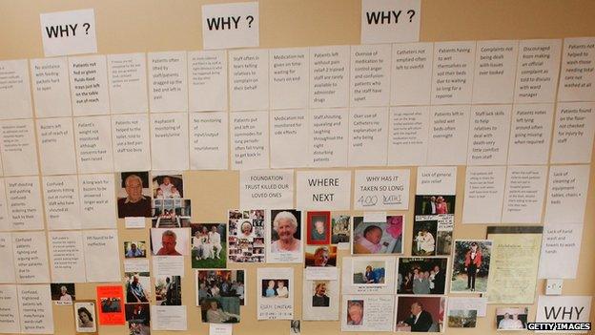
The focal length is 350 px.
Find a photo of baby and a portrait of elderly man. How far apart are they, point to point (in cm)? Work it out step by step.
Photo of baby: at (378, 236), depth ≈ 179.7 cm
Portrait of elderly man: at (133, 198), depth ≈ 180.9 cm
Gap in the image plane ≈ 128.2 cm
Depth gap = 180.9 − 179.7 = 1.2 cm
Total distance = √(gap in the image plane² + depth gap²) = √(128.2² + 1.2²) = 128.2 cm
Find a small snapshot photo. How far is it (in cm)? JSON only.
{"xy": [471, 266], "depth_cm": 180.5}
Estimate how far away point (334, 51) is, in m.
1.667
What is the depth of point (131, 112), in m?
1.744
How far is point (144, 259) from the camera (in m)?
1.855
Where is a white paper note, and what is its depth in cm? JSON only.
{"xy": [207, 81], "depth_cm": 170.6}
